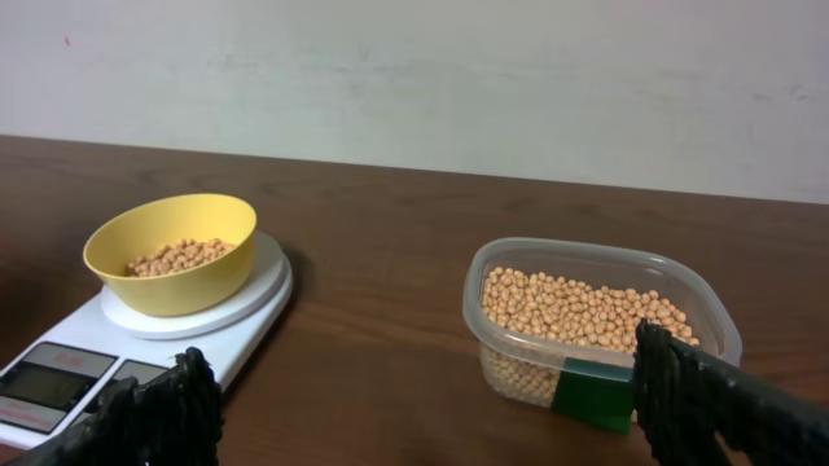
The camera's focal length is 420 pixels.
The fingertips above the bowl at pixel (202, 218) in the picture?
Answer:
No
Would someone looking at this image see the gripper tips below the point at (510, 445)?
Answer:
No
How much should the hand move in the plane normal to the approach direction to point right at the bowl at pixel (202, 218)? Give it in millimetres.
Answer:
Left 184 millimetres, down 71 millimetres
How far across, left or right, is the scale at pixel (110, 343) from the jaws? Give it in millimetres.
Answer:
Left 218 millimetres
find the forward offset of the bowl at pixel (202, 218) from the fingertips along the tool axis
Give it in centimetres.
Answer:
26 centimetres
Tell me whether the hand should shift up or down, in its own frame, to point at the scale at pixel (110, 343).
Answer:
Down
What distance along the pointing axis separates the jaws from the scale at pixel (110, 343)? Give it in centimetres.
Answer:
17 centimetres
